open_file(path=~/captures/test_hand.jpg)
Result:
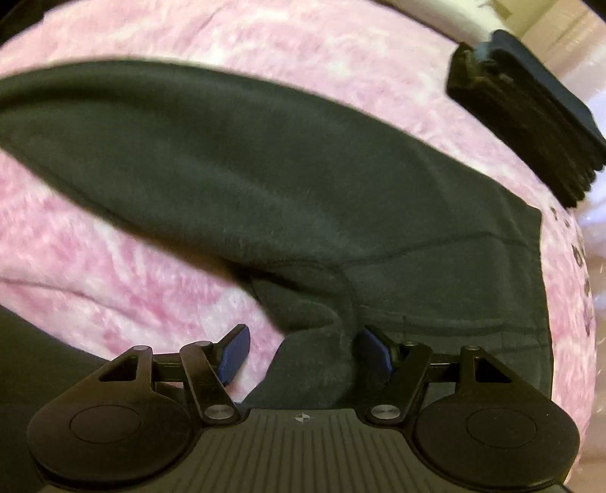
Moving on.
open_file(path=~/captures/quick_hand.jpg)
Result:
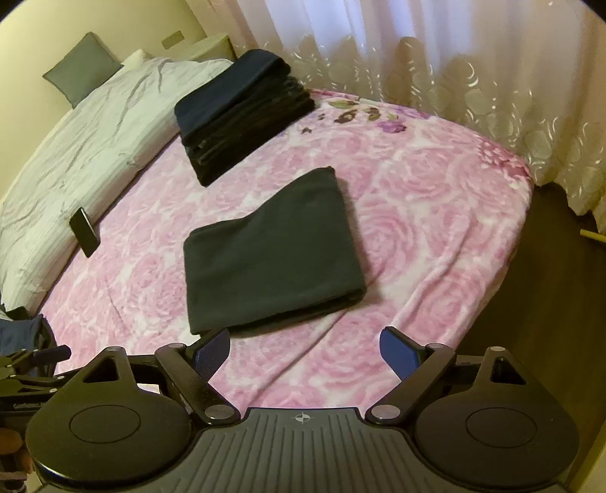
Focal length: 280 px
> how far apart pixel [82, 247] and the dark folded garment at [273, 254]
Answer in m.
About 0.689 metres
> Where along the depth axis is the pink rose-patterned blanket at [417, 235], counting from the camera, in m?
About 0.355 metres
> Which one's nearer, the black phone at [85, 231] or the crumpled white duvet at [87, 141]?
The black phone
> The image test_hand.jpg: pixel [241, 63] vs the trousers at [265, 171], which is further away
Pixel [241, 63]
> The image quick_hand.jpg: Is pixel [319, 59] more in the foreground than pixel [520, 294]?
No
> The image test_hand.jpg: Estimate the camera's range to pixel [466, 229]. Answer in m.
About 0.183 metres
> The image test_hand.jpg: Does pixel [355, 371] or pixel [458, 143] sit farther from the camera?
Pixel [458, 143]
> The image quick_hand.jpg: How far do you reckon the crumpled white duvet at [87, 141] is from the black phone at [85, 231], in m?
About 0.544 metres
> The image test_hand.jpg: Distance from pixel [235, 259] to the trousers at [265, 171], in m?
About 0.055 metres
